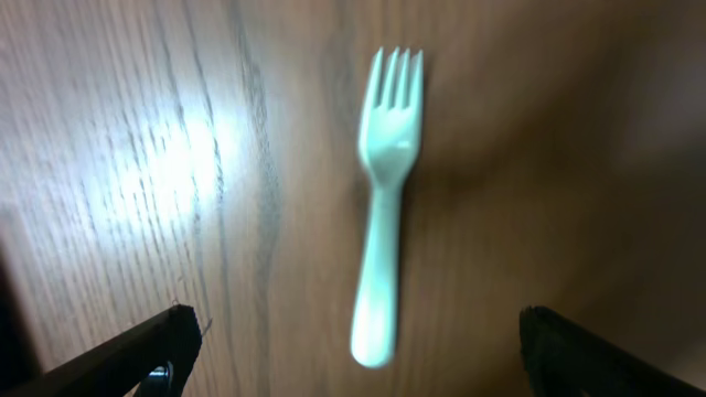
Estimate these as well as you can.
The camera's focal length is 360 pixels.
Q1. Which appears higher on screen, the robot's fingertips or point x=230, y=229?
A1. point x=230, y=229

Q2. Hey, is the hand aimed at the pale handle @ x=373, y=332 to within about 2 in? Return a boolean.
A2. false

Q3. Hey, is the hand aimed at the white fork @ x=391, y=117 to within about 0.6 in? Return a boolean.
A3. false

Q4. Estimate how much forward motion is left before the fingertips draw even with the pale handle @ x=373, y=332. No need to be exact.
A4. 7 cm

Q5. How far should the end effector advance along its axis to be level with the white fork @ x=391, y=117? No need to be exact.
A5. 9 cm

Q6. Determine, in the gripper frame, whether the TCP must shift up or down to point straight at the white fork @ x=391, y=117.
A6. up

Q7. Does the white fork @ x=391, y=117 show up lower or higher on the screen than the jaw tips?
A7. higher

